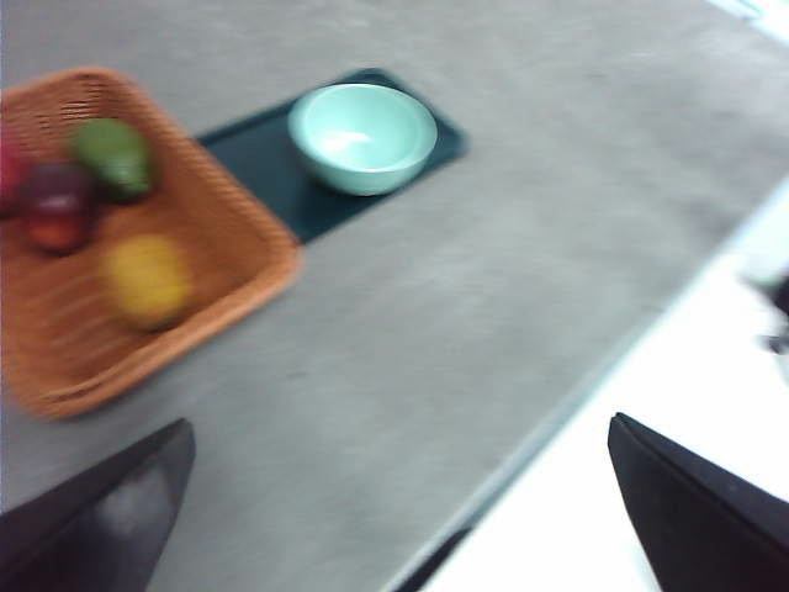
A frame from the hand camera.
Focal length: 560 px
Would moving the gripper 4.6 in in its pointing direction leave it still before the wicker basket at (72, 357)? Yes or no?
Yes.
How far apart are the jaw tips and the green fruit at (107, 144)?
About 16.5 in.
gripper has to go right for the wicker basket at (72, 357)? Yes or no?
No.
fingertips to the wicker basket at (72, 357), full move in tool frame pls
Left: 9.1 in; down: 4.2 in; forward: 9.7 in.
